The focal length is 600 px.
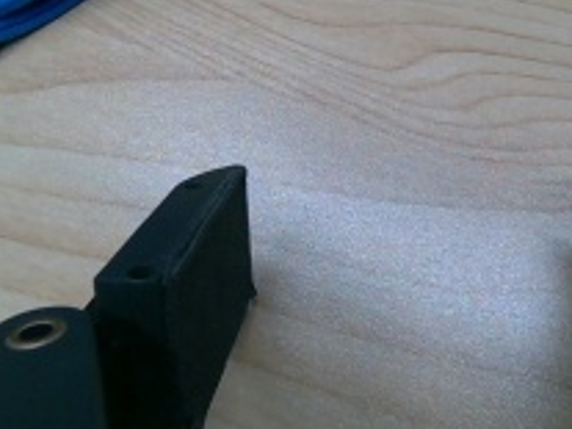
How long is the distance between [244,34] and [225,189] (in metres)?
0.064

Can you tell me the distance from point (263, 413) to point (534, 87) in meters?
0.083

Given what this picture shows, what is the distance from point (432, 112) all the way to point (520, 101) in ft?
0.062

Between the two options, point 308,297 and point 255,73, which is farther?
point 255,73

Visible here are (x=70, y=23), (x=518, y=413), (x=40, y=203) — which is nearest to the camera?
(x=518, y=413)

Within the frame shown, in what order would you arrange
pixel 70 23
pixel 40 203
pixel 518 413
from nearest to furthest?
pixel 518 413, pixel 40 203, pixel 70 23

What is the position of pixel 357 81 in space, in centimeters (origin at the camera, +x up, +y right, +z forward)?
(2.8, 1.5, 12.6)

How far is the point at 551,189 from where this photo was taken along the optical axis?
10.9 cm

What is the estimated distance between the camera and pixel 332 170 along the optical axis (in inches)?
4.60

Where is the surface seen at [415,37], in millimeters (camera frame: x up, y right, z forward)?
(40, 29, 129)

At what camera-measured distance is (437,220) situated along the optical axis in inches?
4.30

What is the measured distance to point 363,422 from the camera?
0.315 feet

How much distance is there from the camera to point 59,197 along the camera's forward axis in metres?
0.122

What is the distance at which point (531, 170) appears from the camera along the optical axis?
11.1cm

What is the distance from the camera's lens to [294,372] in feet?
0.332

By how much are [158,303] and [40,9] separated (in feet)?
0.337

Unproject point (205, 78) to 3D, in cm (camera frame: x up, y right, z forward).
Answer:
(2.9, -1.7, 13.1)

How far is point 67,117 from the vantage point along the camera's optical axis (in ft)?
0.428

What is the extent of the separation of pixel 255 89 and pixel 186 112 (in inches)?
0.59

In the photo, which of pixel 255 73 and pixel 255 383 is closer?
pixel 255 383

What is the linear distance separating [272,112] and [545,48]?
2.43 inches

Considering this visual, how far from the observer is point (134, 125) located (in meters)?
0.128

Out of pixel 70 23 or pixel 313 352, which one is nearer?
pixel 313 352
